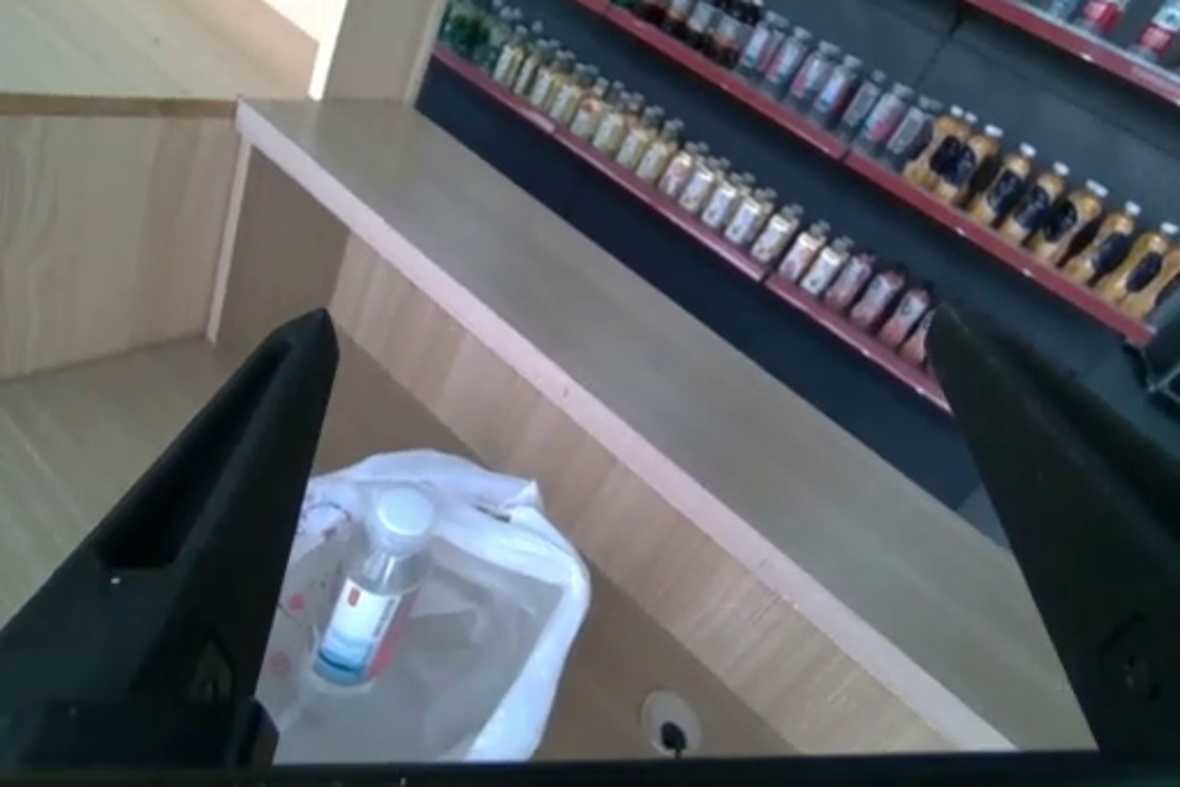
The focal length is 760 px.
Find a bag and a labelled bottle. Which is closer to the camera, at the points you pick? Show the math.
Bag: pixel (456, 704), depth: about 52.3 cm
Labelled bottle: pixel (996, 200), depth: about 158.3 cm
Compare the depths: 52.3 < 158.3
Closer to the camera: bag
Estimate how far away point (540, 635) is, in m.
0.512
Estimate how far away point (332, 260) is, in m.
0.768
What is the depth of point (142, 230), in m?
0.610
